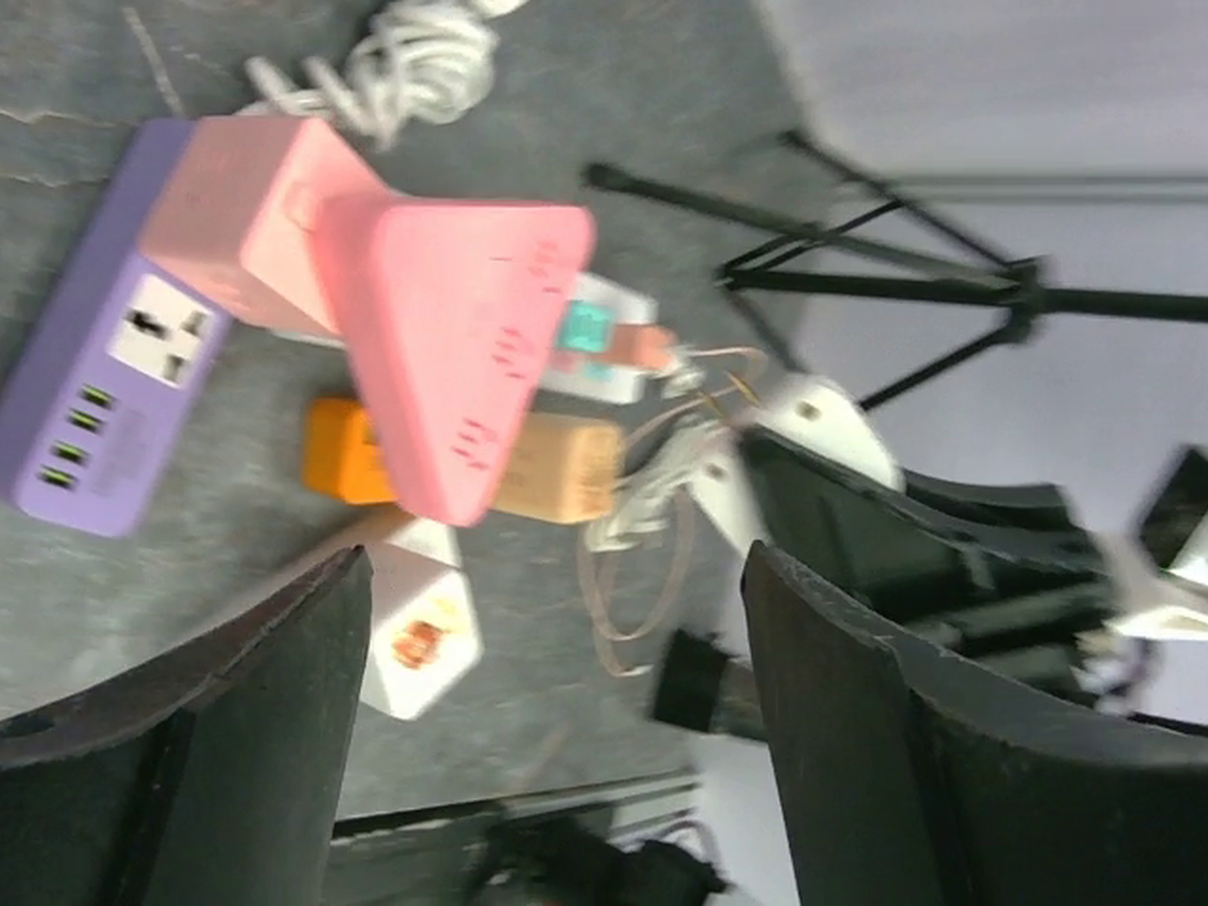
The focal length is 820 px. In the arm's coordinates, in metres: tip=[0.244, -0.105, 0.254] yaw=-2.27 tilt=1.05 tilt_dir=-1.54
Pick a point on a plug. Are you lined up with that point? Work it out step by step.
Plug: at (82, 429)
Where the gripper would land, going straight down: (45, 408)
Offset right in the picture ~ 0.010 m
Offset up in the picture ~ -0.009 m
Picture right, in the arm's axes = (cos(yaw), sin(yaw)) = (cos(-2.27), sin(-2.27)) = (-0.644, -0.765)
Picture up, in the arm's axes = (-sin(yaw), cos(yaw)) = (0.765, -0.644)
Move = offset right * picture right + offset up * picture up = 0.010 * (-0.644, -0.765) + (-0.009) * (0.765, -0.644) = (-0.013, -0.002) m
Target = tip + move = (0.244, -0.105) + (-0.013, -0.002) = (0.231, -0.107) m
Distance to move = sqrt((-0.013)**2 + (-0.002)**2) = 0.013 m
Lined up (within 0.02 m)? 0.013 < 0.02, so yes
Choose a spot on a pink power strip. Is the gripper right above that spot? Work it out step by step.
Pink power strip: at (453, 284)
Where the gripper would land, going straight down: (45, 408)
Offset right in the picture ~ 0.109 m
Offset up in the picture ~ 0.040 m
Picture right, in the arm's axes = (cos(yaw), sin(yaw)) = (cos(-2.27), sin(-2.27)) = (-0.644, -0.765)
Picture up, in the arm's axes = (-sin(yaw), cos(yaw)) = (0.765, -0.644)
Move = offset right * picture right + offset up * picture up = 0.109 * (-0.644, -0.765) + 0.040 * (0.765, -0.644) = (-0.040, -0.109) m
Target = tip + move = (0.244, -0.105) + (-0.040, -0.109) = (0.204, -0.214) m
Distance to move = sqrt((-0.040)**2 + (-0.109)**2) = 0.116 m
Lined up (within 0.02 m)? 0.116 >= 0.02, so no
